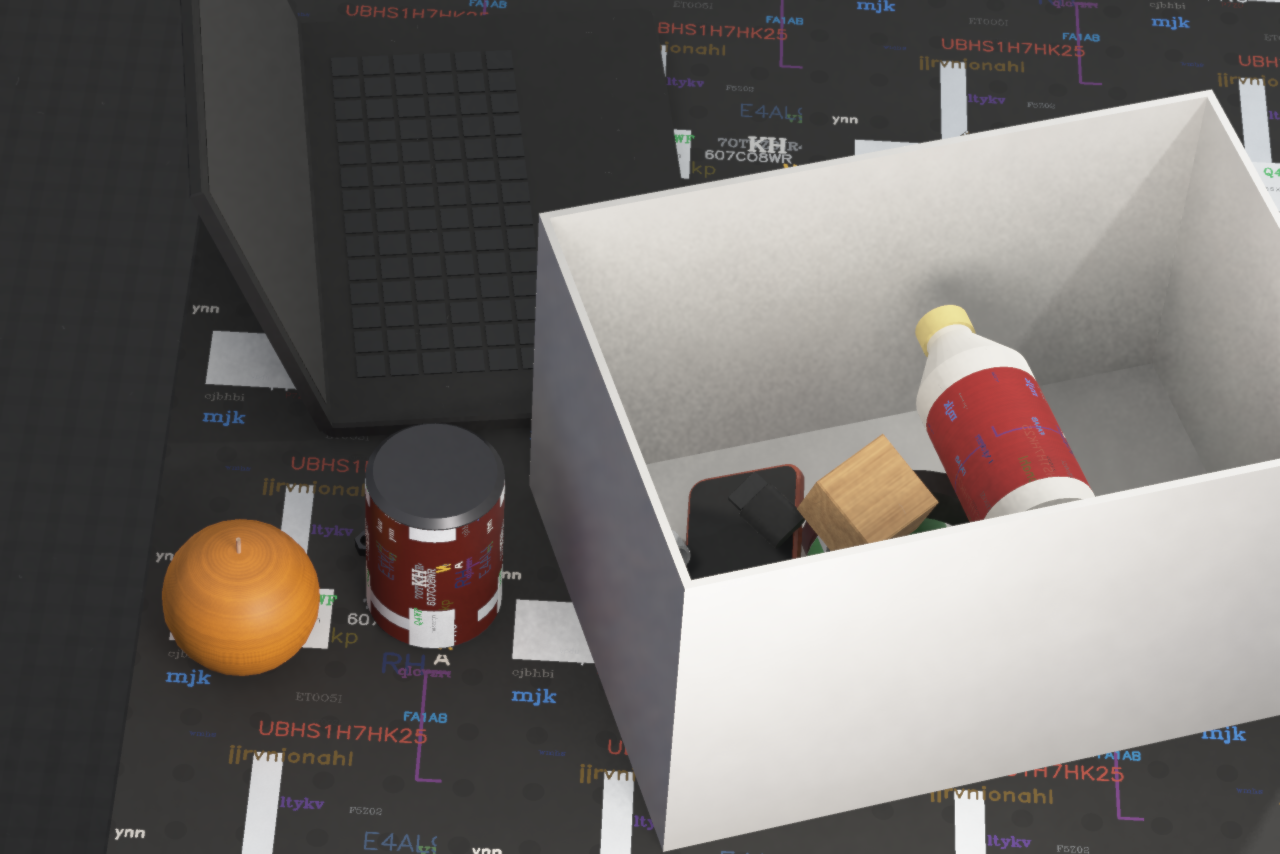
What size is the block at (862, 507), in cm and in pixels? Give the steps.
Real span ≈ 6.1 cm
Edges: (822, 540), (911, 469)
Span in pixels = √((911 − 822)² + (540 − 469)²) = 114 px
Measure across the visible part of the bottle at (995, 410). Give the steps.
Real span ≈ 6.3 cm
Edges: (932, 441), (1040, 390)
Span in pixels = √((1040 − 932)² + (441 − 390)²) = 119 px
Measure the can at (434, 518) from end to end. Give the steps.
Real span ≈ 12.6 cm
Edges: (434, 423), (434, 648)
Span in pixels = 648 − 423 = 225 px
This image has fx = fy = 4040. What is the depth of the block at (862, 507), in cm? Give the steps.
Distance from the camera = focal length × real span ÷ span in pixels = 4040 × 6.1 ÷ 114 = 216.2 cm
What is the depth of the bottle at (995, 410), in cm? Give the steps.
Distance from the camera = focal length × real span ÷ span in pixels = 4040 × 6.3 ÷ 119 = 213.9 cm
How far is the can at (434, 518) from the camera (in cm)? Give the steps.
Distance from the camera = focal length × real span ÷ span in pixels = 4040 × 12.6 ÷ 225 = 226.2 cm
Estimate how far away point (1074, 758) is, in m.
2.169
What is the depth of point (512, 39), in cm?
250.1
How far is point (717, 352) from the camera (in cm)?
223.5
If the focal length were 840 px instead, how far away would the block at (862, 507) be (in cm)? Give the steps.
Distance from the camera = focal length × real span ÷ span in pixels = 840 × 6.1 ÷ 114 = 44.9 cm
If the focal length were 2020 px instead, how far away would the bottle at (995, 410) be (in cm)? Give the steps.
Distance from the camera = focal length × real span ÷ span in pixels = 2020 × 6.3 ÷ 119 = 106.9 cm
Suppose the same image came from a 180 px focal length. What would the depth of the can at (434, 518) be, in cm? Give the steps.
Distance from the camera = focal length × real span ÷ span in pixels = 180 × 12.6 ÷ 225 = 10.1 cm
